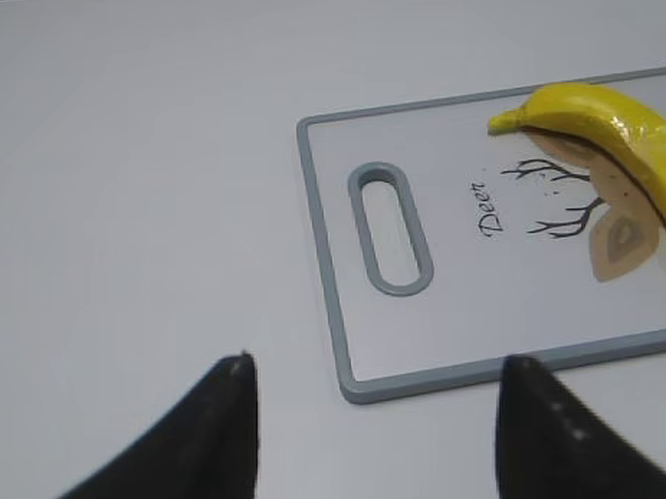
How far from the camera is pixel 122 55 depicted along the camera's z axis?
59.0cm

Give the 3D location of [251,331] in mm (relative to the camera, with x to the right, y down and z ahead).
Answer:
(-47, 47, 410)

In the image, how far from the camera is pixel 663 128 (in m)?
0.437

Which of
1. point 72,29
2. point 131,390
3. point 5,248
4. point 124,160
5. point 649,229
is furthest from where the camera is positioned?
point 72,29

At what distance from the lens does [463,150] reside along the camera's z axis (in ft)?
1.582

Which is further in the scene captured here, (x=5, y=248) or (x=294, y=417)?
(x=5, y=248)

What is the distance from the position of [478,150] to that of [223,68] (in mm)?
222

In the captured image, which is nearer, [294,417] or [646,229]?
[294,417]

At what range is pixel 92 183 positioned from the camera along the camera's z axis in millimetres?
496

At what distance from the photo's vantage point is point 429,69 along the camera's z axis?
1.802 ft

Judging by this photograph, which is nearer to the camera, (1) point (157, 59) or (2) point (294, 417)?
(2) point (294, 417)

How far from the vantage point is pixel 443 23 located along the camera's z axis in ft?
1.926

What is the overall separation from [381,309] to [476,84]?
0.727 feet

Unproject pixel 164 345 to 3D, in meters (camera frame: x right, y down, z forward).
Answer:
(-0.095, 0.054, 0.408)

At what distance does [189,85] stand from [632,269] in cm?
35.4

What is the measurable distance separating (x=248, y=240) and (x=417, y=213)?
11.0 cm

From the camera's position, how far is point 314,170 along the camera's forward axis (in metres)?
0.482

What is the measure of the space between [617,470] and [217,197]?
415 millimetres

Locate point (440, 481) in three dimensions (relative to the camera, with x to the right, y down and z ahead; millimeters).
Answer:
(53, 112, 347)

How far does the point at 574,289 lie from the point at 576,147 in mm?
121

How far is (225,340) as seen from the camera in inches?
16.02

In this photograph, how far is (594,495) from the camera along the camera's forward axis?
0.078m

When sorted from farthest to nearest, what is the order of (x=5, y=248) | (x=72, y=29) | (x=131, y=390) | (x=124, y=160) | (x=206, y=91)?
(x=72, y=29)
(x=206, y=91)
(x=124, y=160)
(x=5, y=248)
(x=131, y=390)
